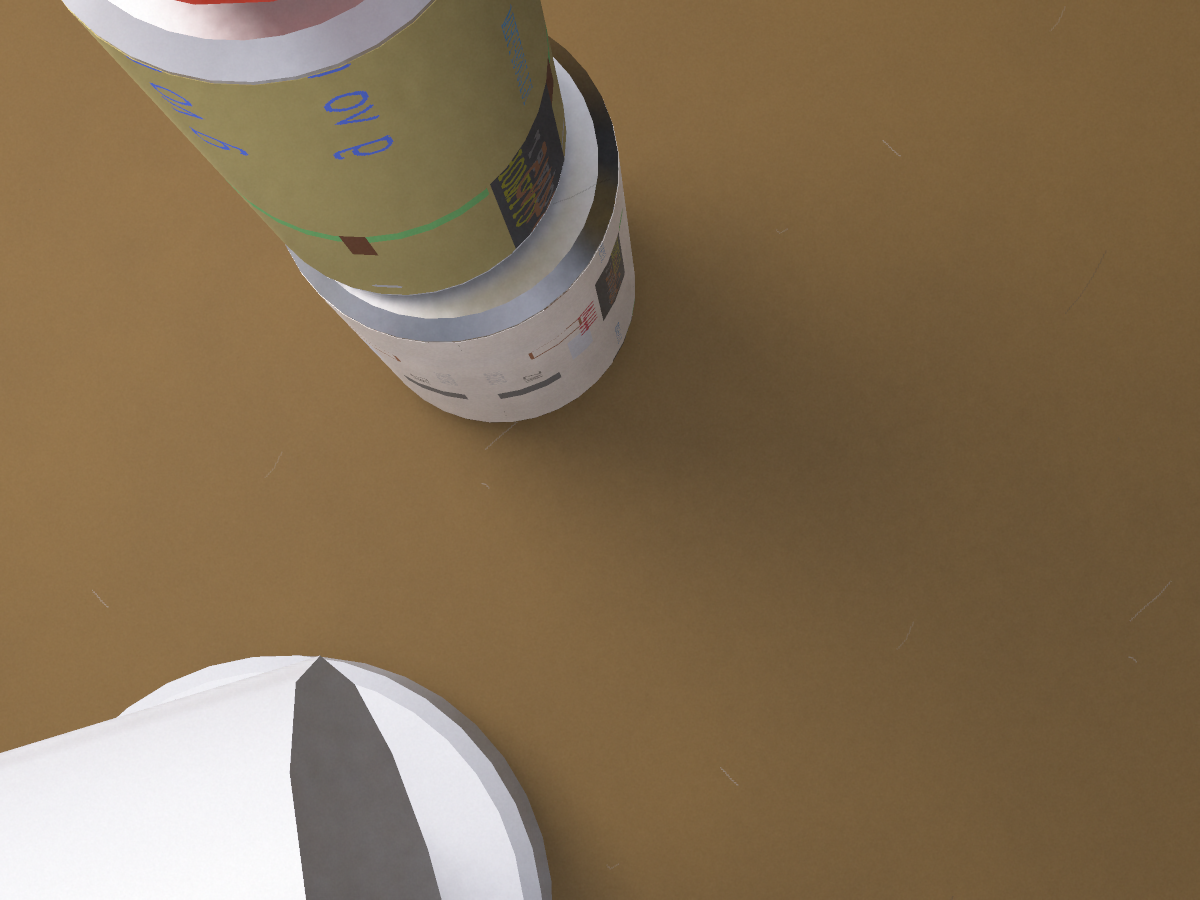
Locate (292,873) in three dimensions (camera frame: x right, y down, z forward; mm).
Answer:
(-44, 60, 219)

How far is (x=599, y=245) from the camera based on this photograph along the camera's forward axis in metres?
0.323

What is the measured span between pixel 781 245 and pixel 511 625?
0.129 m

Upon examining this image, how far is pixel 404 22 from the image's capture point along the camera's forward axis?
0.665 ft

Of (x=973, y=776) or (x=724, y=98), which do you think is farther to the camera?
(x=724, y=98)

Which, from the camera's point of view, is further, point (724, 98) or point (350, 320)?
point (724, 98)

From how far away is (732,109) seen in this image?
43.6 cm

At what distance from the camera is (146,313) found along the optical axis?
17.21 inches

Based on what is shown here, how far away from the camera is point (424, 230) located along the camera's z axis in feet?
0.905

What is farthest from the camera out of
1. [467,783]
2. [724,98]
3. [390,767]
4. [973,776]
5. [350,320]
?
[724,98]

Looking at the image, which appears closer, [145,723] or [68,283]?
[145,723]

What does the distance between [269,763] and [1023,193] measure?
283 millimetres

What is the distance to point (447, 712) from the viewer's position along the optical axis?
39.2 centimetres

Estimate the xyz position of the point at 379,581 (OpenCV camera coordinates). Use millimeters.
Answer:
(-60, 36, 422)

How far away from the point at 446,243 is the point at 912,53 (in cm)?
20.3

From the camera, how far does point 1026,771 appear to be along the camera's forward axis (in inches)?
15.94

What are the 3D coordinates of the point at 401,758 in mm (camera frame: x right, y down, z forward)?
(-49, 76, 380)

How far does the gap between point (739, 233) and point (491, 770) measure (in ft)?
0.531

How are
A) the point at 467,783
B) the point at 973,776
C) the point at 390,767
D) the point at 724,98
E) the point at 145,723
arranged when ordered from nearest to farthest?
the point at 145,723 → the point at 390,767 → the point at 467,783 → the point at 973,776 → the point at 724,98

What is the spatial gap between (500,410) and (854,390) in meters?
0.098

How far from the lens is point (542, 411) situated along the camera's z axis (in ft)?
1.367

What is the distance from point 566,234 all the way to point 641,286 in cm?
11.2

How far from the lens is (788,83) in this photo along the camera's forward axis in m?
0.436
